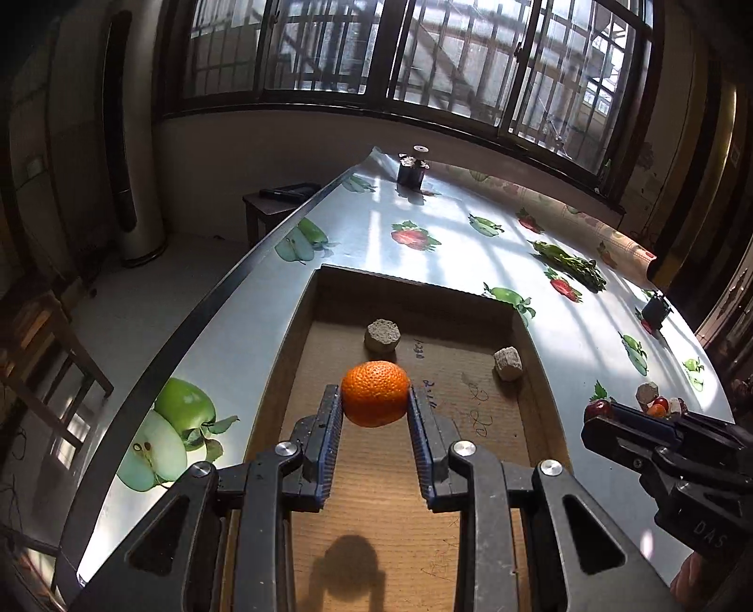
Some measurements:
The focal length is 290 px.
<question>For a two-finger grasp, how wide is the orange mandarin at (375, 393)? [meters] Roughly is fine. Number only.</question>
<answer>0.03</answer>
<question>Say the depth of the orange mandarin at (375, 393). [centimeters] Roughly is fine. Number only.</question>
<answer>11</answer>
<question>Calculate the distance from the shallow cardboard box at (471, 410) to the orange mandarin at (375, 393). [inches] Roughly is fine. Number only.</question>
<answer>5</answer>
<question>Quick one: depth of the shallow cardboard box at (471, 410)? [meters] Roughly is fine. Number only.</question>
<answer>0.21</answer>
